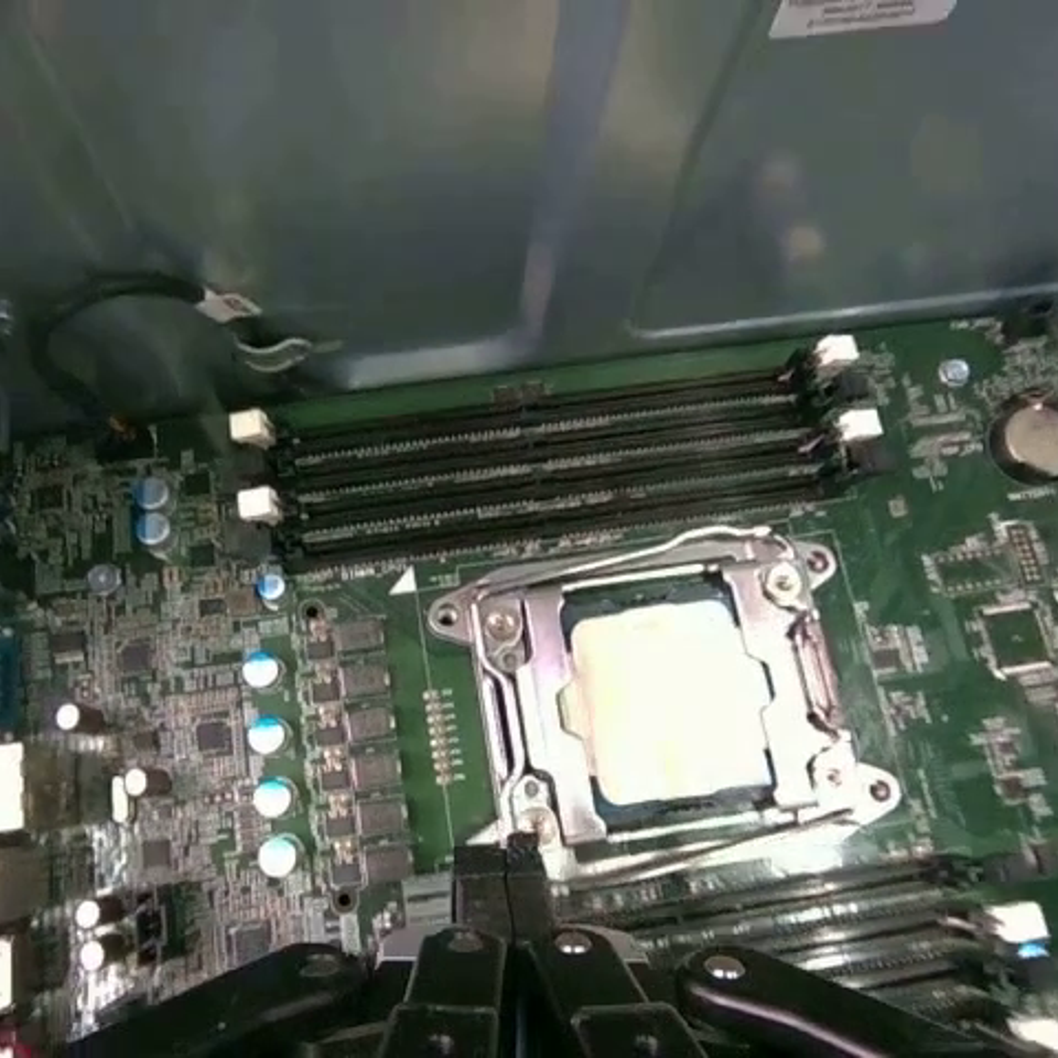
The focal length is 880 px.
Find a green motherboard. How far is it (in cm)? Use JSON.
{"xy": [984, 640], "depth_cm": 21.5}
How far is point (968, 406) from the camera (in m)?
0.23
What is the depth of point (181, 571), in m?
0.21
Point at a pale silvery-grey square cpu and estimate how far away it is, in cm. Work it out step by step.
Pixel: (664, 697)
Edge pixels: (565, 719), (765, 684)
Apparent size = sqrt((765 - 565)**2 + (719 - 684)**2) = 203 px
Real size ~ 4.8 cm
Distance from the camera = focal length * real size / apparent size = 880 * 4.8 / 203 = 20.8 cm
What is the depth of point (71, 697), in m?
0.20
